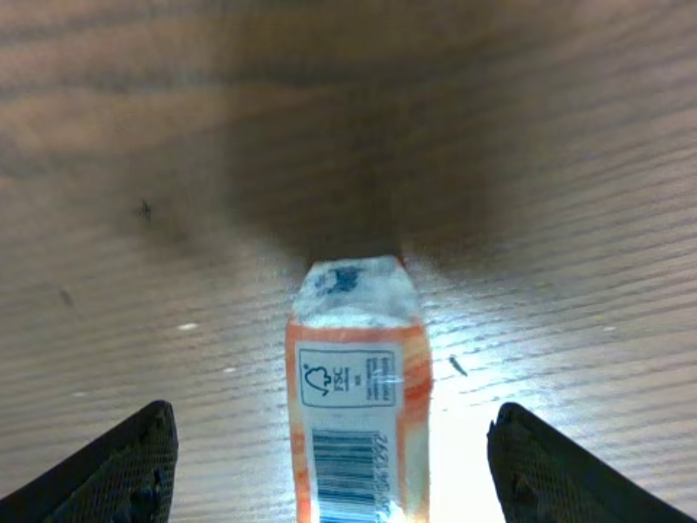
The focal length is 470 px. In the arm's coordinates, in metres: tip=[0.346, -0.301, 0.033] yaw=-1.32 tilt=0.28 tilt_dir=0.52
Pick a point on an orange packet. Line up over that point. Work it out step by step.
Orange packet: at (359, 358)
Going straight down, the gripper lands at: (324, 429)
Gap right in the image ≈ 0.007 m
Gap up in the image ≈ 0.020 m
Image right, in the arm's axes = (cos(yaw), sin(yaw)) = (cos(-1.32), sin(-1.32)) = (0.248, -0.969)
Image up, in the arm's axes = (-sin(yaw), cos(yaw)) = (0.969, 0.248)
Move = gap right × image right + gap up × image up = 0.007 × (0.248, -0.969) + 0.020 × (0.969, 0.248) = (0.021, -0.002) m
Goal = tip + move = (0.346, -0.301) + (0.021, -0.002) = (0.367, -0.303) m
Length of the move = √(0.021² + (-0.002)²) = 0.021 m
Already lined up (within 0.02 m)? 0.021 ≥ 0.02, so no
